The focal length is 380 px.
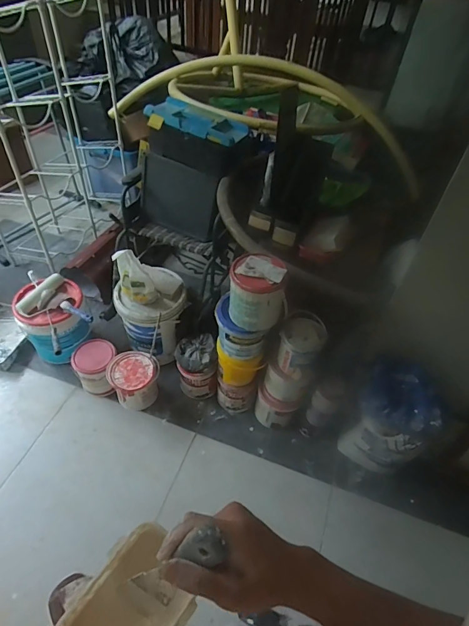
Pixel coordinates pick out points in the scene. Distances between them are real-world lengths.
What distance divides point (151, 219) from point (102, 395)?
2.831ft

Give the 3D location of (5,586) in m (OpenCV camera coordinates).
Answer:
(-0.748, 0.892, 1.247)

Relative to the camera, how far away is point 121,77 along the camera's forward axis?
2.298m

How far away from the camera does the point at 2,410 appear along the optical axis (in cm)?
164.9

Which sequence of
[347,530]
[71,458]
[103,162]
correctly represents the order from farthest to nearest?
[103,162]
[71,458]
[347,530]

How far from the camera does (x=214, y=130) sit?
148.9 centimetres

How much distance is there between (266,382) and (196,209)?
32.94 inches

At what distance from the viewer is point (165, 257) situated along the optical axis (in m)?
2.399

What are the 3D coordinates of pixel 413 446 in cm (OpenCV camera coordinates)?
(61.0, 45.6, 130.6)

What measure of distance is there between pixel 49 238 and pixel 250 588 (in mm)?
2497

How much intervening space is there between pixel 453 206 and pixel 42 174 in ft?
7.073

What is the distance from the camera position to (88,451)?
5.024 ft

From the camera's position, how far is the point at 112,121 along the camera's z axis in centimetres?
220.2

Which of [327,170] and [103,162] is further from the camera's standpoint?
[103,162]

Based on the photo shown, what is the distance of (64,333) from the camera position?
1.670m

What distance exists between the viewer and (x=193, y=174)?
1634mm

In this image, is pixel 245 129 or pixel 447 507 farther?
pixel 245 129

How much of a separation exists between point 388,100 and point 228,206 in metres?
1.685

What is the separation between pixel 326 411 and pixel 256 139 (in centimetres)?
128.6

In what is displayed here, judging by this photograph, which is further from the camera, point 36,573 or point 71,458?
point 71,458

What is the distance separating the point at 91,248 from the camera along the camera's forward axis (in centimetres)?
208.4

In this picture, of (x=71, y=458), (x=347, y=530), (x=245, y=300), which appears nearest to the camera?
(x=245, y=300)

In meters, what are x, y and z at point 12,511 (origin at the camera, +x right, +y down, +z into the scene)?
(-0.788, 0.704, 1.356)
